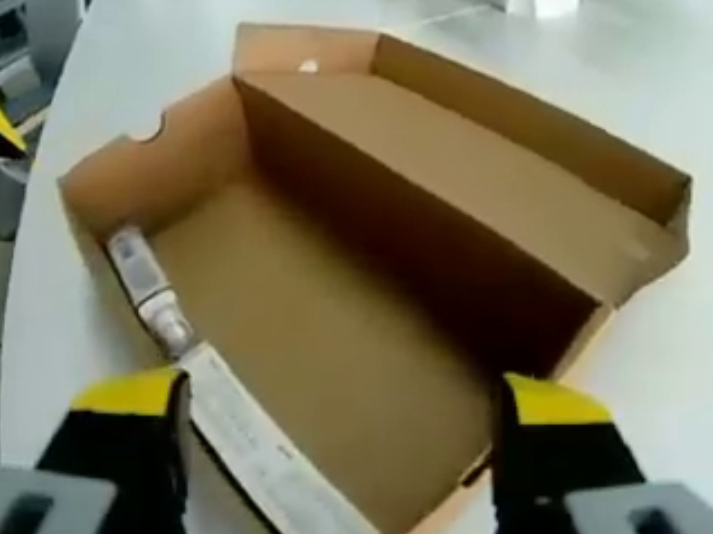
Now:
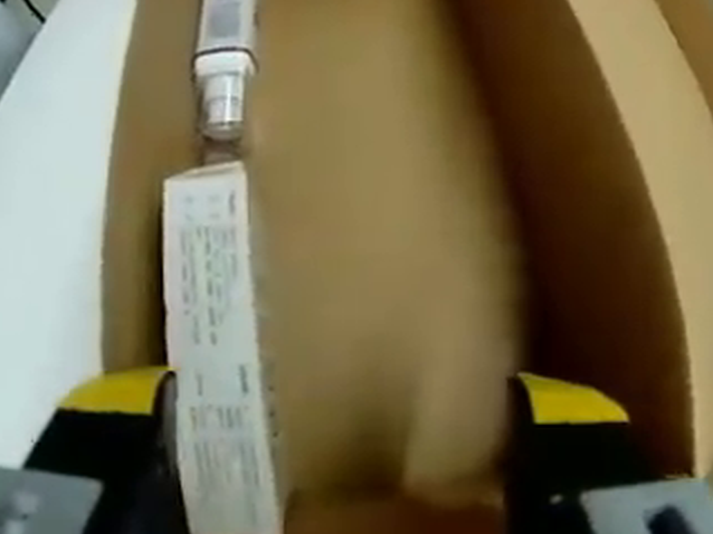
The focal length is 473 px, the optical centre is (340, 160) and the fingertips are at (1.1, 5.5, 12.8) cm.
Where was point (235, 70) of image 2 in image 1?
[169, 303]
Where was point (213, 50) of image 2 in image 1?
[146, 298]
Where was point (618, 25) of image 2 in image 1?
[402, 134]
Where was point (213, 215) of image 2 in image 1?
[207, 376]
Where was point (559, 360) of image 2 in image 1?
[503, 351]
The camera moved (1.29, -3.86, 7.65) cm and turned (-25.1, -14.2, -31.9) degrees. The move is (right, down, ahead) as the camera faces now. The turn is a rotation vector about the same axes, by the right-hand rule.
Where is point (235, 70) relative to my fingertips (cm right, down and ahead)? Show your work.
Match in image 1: (169, 303)
Lens distortion: too large to triangulate
Depth by eye ~ 20.9 cm
Right of the camera ~ -4.8 cm
Down from the camera ~ -4.1 cm
Offset = (right, down, depth) - fingertips = (-4.8, -4.1, 20.9) - (1.1, 5.5, 12.8) = (-5.9, -9.6, 8.1) cm
Would the fingertips close on that exact spot? no
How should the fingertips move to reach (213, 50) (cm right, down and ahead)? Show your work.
Match in image 1: (146, 298)
Lens distortion: too large to triangulate
Depth by eye ~ 21.2 cm
Right of the camera ~ -5.9 cm
Down from the camera ~ -5.2 cm
Offset = (right, down, depth) - fingertips = (-5.9, -5.2, 21.2) - (1.1, 5.5, 12.8) = (-7.0, -10.7, 8.4) cm
Would the fingertips close on that exact spot? no
